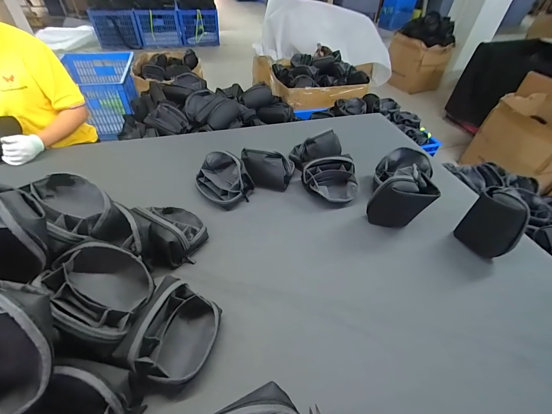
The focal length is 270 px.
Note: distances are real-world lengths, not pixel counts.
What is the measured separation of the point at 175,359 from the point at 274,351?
21.5 centimetres

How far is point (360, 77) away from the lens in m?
2.411

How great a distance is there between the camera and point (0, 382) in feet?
1.214

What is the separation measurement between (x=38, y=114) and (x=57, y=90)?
0.124m

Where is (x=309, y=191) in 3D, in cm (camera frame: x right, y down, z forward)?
(10.8, -5.1, 87.9)

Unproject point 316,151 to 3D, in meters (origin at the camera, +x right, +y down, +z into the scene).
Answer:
(0.140, -0.191, 0.943)

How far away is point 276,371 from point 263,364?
0.031 meters

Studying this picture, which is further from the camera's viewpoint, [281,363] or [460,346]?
[460,346]

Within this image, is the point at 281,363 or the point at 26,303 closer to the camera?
the point at 26,303

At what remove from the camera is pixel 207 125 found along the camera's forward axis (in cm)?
128.2

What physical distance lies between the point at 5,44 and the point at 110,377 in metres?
1.193

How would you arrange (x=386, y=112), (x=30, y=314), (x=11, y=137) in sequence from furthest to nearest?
(x=386, y=112) → (x=11, y=137) → (x=30, y=314)

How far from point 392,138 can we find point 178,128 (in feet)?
3.436

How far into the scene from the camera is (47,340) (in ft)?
1.172

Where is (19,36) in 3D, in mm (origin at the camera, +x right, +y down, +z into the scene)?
(-884, -587, 938)

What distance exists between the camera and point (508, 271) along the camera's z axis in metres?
0.683

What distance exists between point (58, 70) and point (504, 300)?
163.1cm

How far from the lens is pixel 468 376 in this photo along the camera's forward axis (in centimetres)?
65.8

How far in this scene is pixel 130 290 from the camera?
20.94 inches

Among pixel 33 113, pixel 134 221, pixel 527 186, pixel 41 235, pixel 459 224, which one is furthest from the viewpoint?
pixel 527 186

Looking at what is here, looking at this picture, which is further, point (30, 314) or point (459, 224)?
point (459, 224)

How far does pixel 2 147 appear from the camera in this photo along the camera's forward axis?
0.919 m

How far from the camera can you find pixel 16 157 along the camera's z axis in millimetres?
947
